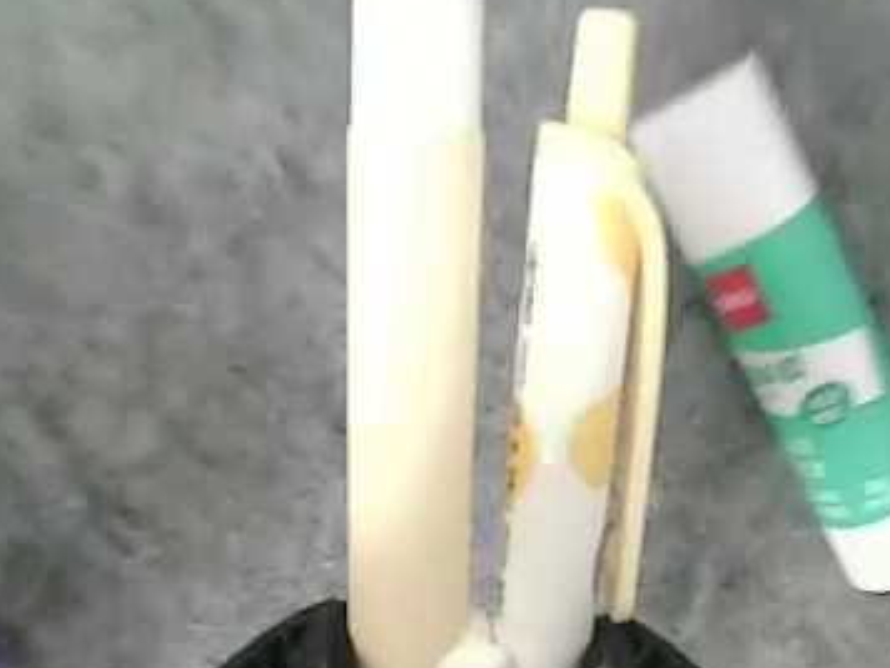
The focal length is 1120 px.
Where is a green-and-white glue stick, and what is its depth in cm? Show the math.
Location: (719, 150)
Endpoints: (741, 364), (865, 307)
Apparent size = sqrt((865 - 741)^2 + (364 - 307)^2) = 136 px
Actual size ≈ 1.9 cm
Distance from the camera = focal length * actual size / apparent size = 1120 * 1.9 / 136 = 15.6 cm
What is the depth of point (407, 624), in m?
0.118
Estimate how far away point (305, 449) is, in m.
0.183
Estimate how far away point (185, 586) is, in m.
0.191
